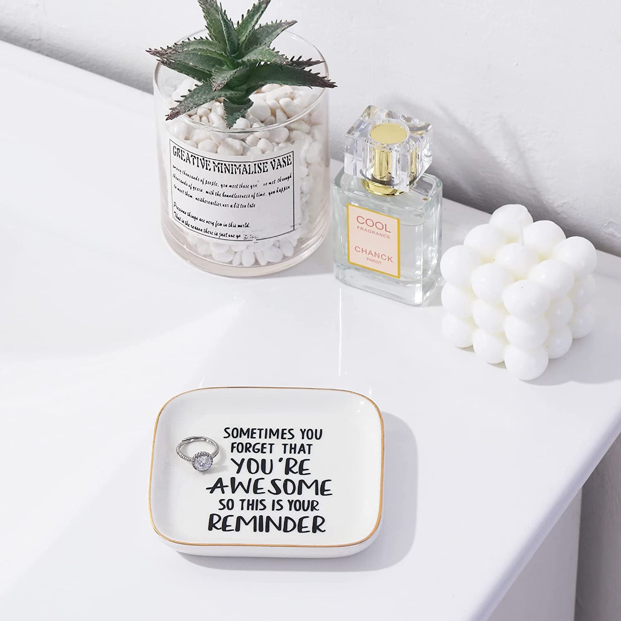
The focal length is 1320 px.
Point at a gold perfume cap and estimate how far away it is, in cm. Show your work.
Location: (387, 150)
Edges: (345, 146), (430, 155)
Apparent size = sqrt((430 - 345)**2 + (155 - 146)**2) = 85 px
True size ~ 4.2 cm
Distance from the camera = focal length * true size / apparent size = 1320 * 4.2 / 85 = 65.2 cm
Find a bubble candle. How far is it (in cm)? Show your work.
Location: (518, 290)
Edges: (507, 369), (527, 210)
Apparent size = sqrt((527 - 507)**2 + (369 - 210)**2) = 160 px
True size ~ 7.7 cm
Distance from the camera = focal length * true size / apparent size = 1320 * 7.7 / 160 = 63.5 cm
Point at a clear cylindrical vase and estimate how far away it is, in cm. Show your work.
Location: (245, 173)
Edges: (226, 273), (280, 35)
Apparent size = sqrt((280 - 226)**2 + (273 - 35)**2) = 244 px
True size ~ 12.3 cm
Distance from the camera = focal length * true size / apparent size = 1320 * 12.3 / 244 = 66.5 cm
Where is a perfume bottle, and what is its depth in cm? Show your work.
Location: (388, 208)
Edges: (382, 109), (392, 297)
Apparent size = sqrt((392 - 382)**2 + (297 - 109)**2) = 188 px
True size ~ 9.4 cm
Distance from the camera = focal length * true size / apparent size = 1320 * 9.4 / 188 = 66.0 cm
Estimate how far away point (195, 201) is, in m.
0.67
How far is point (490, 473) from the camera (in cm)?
60.8
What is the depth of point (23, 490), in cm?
62.6
